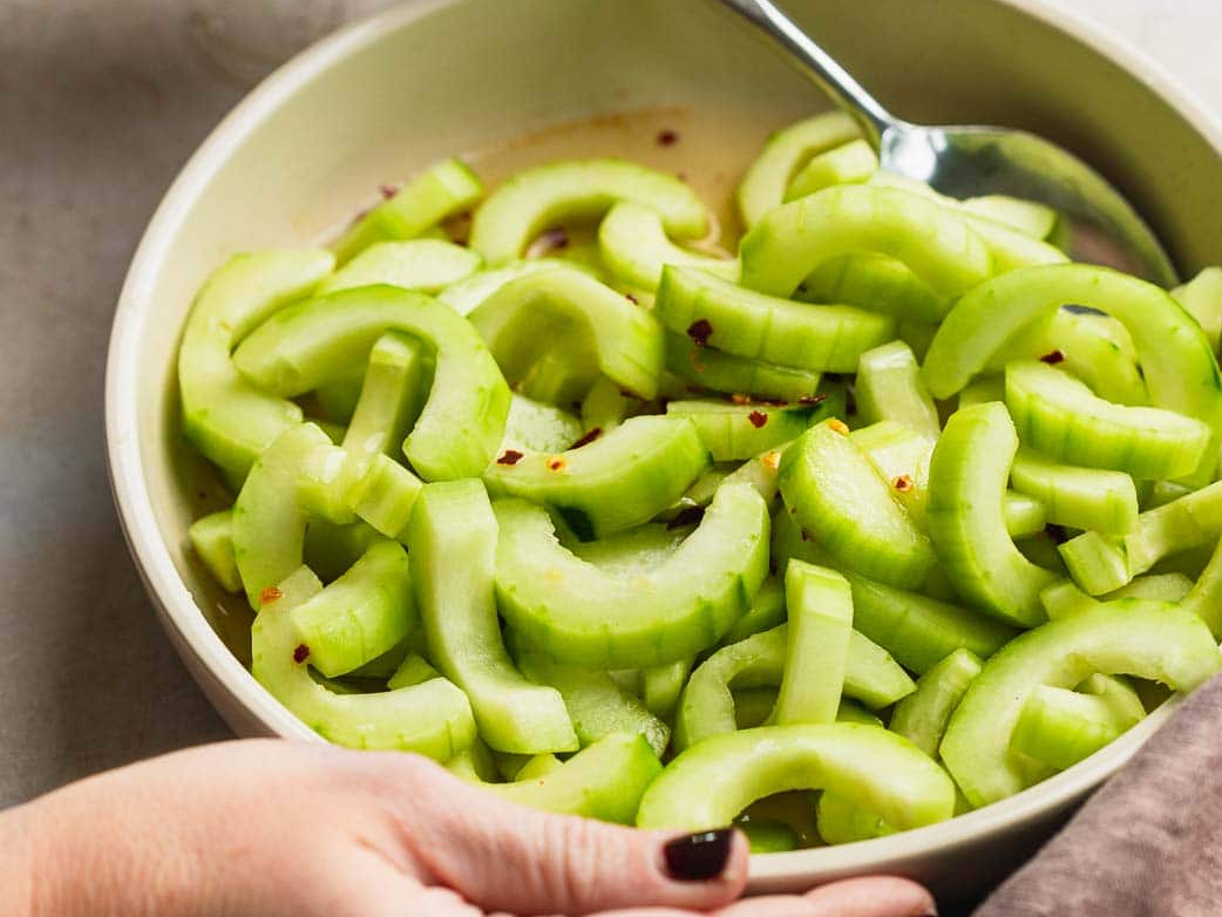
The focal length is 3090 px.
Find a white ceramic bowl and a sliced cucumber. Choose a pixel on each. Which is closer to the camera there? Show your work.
White ceramic bowl: pixel (722, 114), depth ≈ 62.2 cm
Sliced cucumber: pixel (798, 769), depth ≈ 49.5 cm
Depths: 49.5 < 62.2
Closer: sliced cucumber
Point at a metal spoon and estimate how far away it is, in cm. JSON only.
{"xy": [884, 130], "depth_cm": 58.8}
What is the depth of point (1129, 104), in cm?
58.2
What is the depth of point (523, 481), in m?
0.525
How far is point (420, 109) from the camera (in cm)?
60.8
